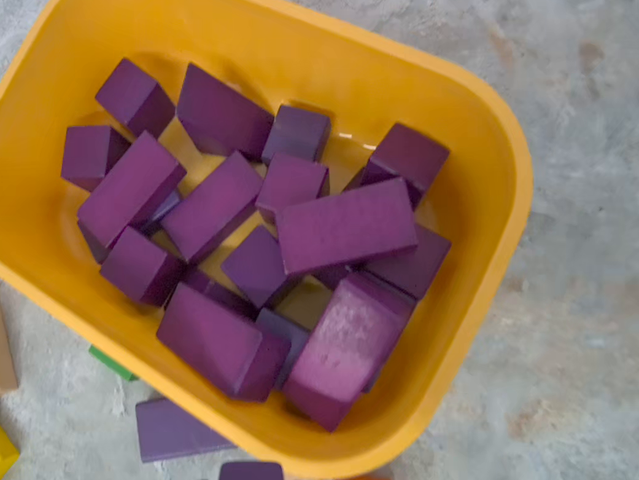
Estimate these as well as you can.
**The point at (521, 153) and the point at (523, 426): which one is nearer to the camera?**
point at (521, 153)

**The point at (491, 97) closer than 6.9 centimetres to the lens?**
Nope

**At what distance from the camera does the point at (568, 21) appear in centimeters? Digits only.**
24.4

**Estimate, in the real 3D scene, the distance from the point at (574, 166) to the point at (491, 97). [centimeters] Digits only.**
8.3

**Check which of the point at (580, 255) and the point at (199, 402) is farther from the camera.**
point at (580, 255)

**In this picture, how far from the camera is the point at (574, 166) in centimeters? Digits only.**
22.5

